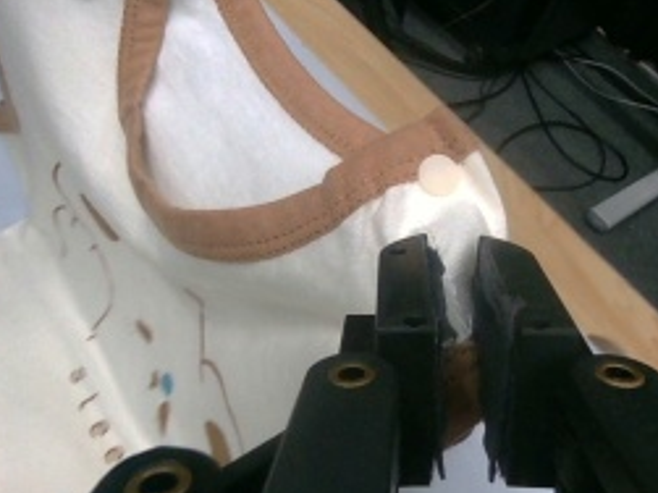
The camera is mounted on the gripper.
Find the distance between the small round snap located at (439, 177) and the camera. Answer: 11.6 cm.
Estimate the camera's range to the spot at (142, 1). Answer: 17.3 cm.
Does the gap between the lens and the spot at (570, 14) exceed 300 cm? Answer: No.
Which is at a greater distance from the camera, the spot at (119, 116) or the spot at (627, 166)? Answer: The spot at (627, 166).
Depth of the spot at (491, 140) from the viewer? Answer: 153.0 cm.
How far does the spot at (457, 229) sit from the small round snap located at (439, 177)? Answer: 1.2 cm.
